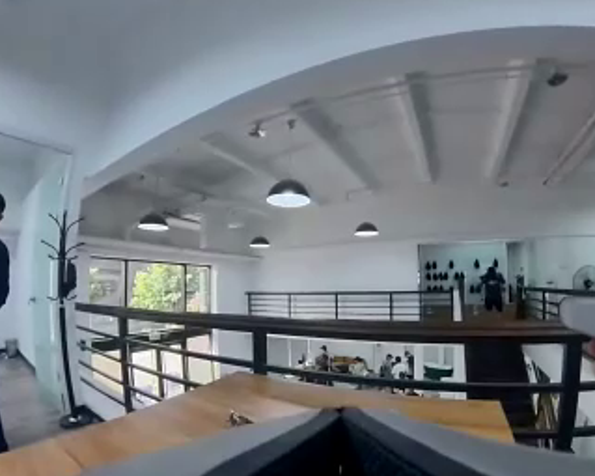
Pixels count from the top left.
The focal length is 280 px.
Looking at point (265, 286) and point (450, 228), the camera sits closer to point (450, 228).
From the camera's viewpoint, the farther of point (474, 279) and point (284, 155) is point (474, 279).
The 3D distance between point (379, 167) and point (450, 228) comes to 2.4 meters.
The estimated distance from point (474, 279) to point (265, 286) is 6.0 meters.
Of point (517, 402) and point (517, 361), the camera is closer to point (517, 402).
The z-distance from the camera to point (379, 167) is 5.8 meters.
